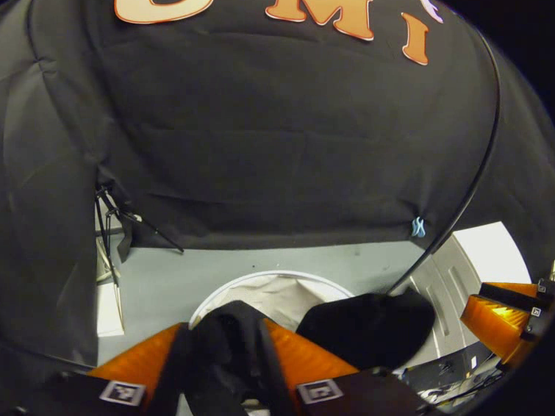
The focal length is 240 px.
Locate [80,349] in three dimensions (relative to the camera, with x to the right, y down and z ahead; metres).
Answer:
(-0.656, 0.578, 0.459)

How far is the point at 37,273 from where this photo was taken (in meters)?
0.379

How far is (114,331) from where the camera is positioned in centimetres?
60.0

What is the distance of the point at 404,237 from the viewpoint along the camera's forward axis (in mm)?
1285

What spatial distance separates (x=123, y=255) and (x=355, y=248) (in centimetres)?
116.7

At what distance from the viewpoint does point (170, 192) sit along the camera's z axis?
0.824 meters

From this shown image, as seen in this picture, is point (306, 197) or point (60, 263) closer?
point (60, 263)

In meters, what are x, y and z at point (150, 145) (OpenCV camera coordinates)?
(-0.409, -0.245, 0.674)

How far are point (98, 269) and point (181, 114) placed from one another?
765 millimetres

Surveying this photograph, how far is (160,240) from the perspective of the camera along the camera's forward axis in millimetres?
970

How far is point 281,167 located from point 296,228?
375mm

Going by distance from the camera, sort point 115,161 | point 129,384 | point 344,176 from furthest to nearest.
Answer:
point 344,176, point 115,161, point 129,384

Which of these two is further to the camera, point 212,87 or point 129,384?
point 212,87

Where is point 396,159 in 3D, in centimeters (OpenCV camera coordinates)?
(48.2, -21.9, 83.3)

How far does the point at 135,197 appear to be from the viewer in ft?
2.595

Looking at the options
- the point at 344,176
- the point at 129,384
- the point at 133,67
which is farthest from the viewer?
the point at 344,176

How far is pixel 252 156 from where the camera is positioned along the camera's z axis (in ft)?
2.563

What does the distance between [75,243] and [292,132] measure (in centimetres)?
85.0

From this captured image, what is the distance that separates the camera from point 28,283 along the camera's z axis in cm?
33.4

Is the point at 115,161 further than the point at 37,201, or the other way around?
the point at 115,161

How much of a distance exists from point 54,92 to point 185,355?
803 mm

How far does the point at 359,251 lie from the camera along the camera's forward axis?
3.882 feet

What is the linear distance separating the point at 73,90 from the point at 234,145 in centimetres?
57.4
